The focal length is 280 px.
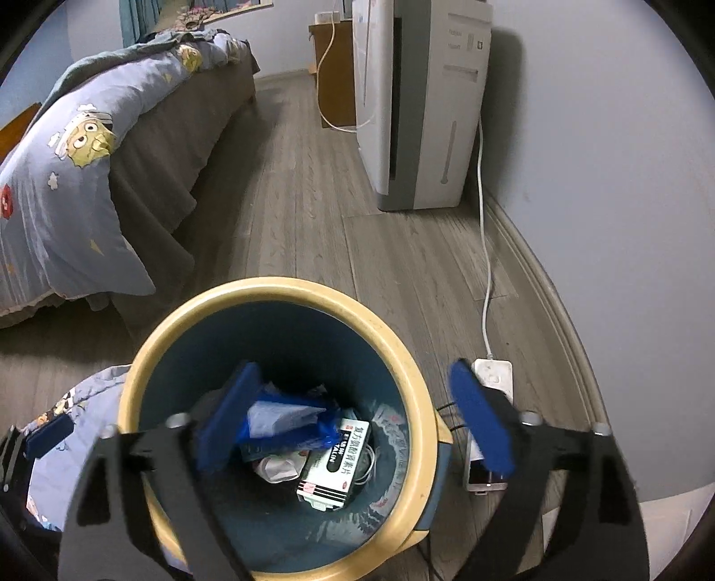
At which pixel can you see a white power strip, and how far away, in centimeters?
(494,373), 41.1 centimeters

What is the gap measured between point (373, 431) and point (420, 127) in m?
0.58

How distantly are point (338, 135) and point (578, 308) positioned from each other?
103.9cm

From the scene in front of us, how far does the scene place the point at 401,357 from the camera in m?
0.19

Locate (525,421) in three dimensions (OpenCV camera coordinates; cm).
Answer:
(5.5, 4.1, 6.9)

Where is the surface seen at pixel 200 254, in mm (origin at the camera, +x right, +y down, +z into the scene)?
(-396, -98, 630)

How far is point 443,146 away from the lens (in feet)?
1.80

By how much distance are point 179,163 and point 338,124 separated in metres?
0.74

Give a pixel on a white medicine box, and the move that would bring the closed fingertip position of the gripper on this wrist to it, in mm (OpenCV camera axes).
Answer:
(333,469), offset (-27, 190, 170)

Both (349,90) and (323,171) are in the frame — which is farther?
(349,90)

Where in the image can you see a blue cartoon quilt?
(67, 179)

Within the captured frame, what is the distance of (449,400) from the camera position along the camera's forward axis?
418mm

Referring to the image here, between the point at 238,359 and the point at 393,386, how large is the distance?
0.17 metres

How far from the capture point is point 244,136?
1.08 metres

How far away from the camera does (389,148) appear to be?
549 mm

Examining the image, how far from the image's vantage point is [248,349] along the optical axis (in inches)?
10.60

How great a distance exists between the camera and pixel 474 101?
449mm

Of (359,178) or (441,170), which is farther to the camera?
(359,178)

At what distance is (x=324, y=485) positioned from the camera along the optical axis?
287mm

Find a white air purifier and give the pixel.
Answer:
(416, 103)

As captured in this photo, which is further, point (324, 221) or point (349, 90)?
point (349, 90)
